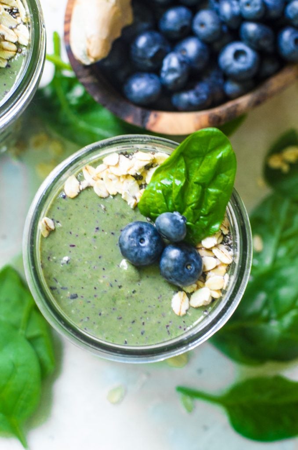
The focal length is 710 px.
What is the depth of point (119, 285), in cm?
26.8
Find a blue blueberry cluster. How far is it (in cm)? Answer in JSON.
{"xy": [154, 248], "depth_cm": 25.4}
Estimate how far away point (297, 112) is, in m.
0.34
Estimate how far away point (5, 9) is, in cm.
27.4
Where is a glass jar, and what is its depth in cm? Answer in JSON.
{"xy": [66, 320], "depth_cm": 27.2}
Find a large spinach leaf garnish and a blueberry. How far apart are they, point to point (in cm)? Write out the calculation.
Large spinach leaf garnish: pixel (194, 183), depth ≈ 25.9 cm
Blueberry: pixel (140, 243), depth ≈ 25.3 cm
Offset across the image ≈ 2.9 cm
Depth offset = 25.9 - 25.3 = 0.6 cm
Straight-line distance = √(offset across the image² + depth offset²) = √(2.9² + 0.6²) = 3.0 cm
